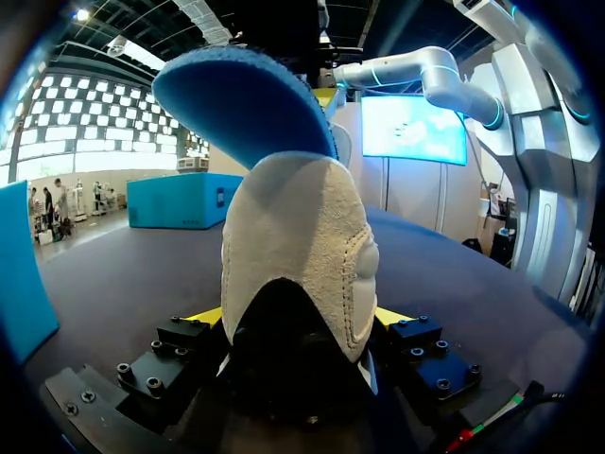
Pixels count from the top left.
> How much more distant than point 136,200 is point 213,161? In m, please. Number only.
2.11
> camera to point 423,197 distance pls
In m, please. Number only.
2.12
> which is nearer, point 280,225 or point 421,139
point 280,225
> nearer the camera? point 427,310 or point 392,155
point 427,310
